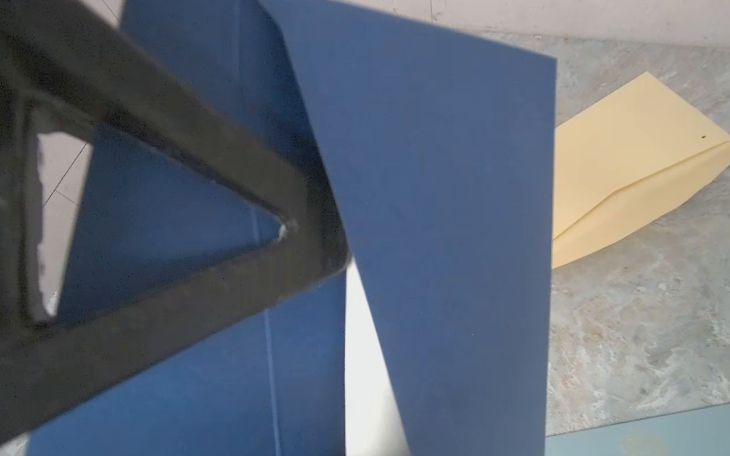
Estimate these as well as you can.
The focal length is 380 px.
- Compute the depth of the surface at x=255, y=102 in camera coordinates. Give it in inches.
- 3.2 inches
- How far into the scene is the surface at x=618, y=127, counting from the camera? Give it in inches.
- 16.9 inches
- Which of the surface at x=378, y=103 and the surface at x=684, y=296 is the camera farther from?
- the surface at x=684, y=296
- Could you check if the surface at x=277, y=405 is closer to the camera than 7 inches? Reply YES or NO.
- YES
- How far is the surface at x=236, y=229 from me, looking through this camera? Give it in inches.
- 3.0 inches
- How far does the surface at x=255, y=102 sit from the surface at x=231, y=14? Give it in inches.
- 0.6 inches
